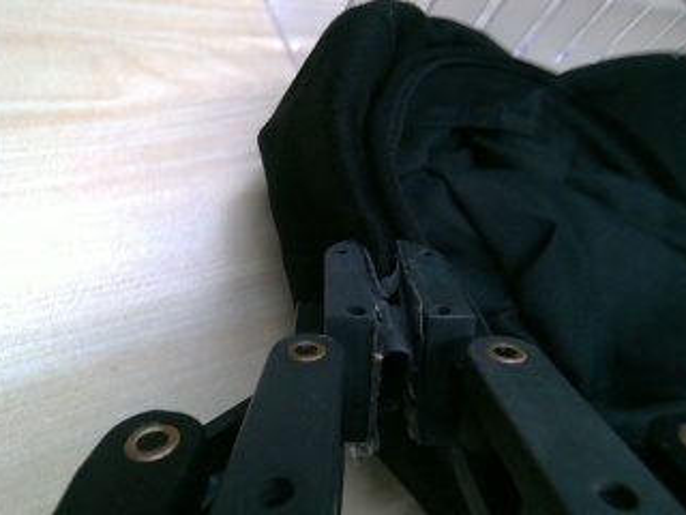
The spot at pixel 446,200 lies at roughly 15 centimeters from the camera.
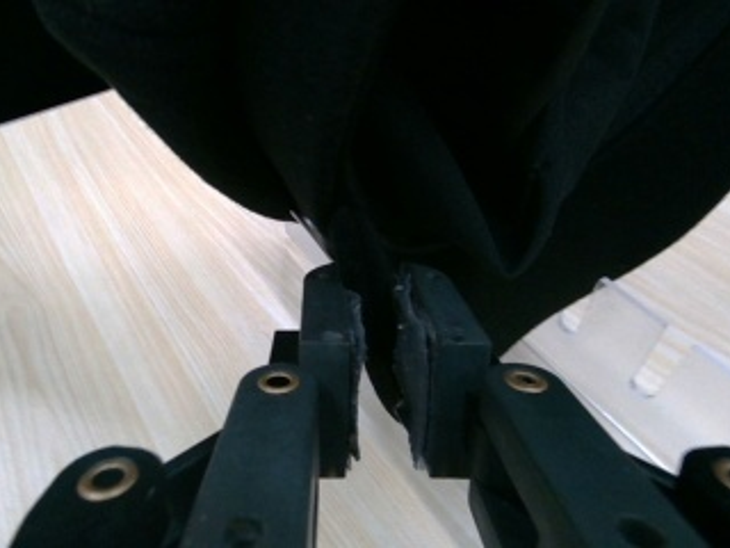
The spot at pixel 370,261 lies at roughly 9 centimeters from the camera.
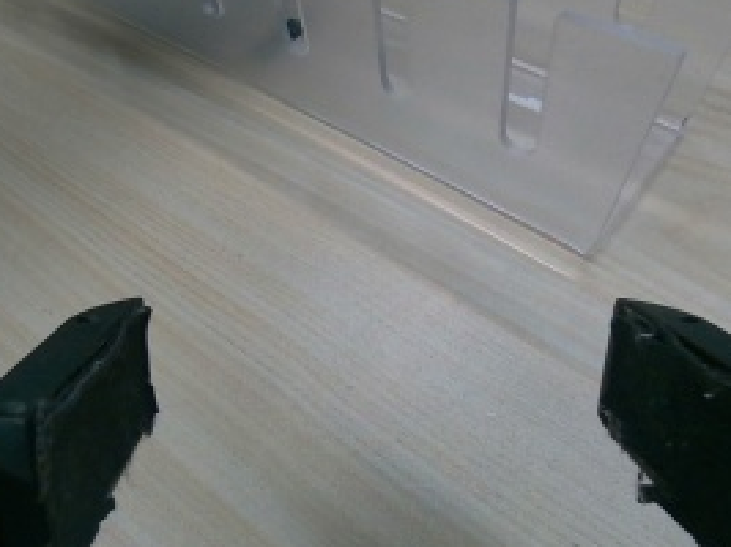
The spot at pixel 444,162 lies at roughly 18 centimeters from the camera.
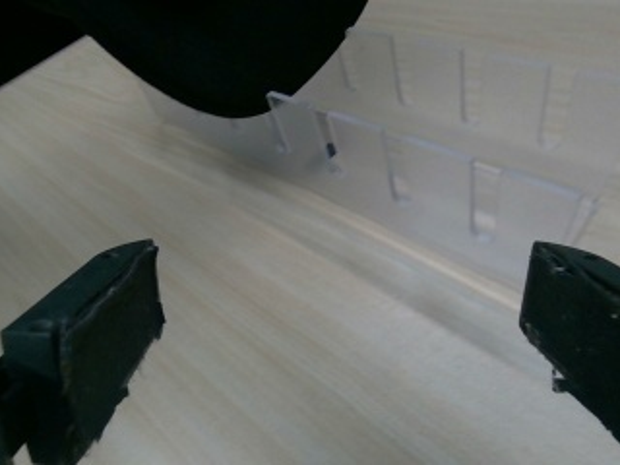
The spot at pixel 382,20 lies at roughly 37 centimeters from the camera.
